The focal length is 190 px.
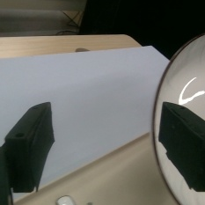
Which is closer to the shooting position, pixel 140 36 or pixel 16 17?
pixel 140 36

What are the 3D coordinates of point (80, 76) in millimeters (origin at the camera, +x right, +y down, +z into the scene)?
(-44, -50, 371)

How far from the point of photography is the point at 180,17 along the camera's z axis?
112.4cm

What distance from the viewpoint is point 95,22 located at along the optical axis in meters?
1.450

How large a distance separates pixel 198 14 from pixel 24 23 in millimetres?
1381

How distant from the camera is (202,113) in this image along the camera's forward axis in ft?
0.703

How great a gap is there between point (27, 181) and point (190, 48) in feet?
0.628

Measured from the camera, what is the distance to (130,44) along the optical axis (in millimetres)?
620

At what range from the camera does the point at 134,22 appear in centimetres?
136.3

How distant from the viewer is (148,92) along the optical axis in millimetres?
421

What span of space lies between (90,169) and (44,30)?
6.283 feet

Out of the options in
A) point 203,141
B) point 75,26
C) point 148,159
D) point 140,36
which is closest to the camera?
point 203,141

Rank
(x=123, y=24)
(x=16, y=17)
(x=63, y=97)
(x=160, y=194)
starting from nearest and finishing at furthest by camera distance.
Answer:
1. (x=160, y=194)
2. (x=63, y=97)
3. (x=123, y=24)
4. (x=16, y=17)

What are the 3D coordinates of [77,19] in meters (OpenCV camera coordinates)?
(-0.279, -0.924, 2.109)

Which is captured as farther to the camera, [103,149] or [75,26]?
[75,26]

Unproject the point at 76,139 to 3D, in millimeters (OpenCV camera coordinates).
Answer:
(-37, 52, 268)

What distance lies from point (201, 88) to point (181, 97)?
0.083ft

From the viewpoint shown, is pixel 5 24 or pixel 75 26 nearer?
pixel 5 24

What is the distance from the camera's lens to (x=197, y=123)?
0.265ft

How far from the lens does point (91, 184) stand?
228 millimetres

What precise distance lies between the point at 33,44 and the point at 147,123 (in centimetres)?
30.1

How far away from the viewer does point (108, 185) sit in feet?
0.773
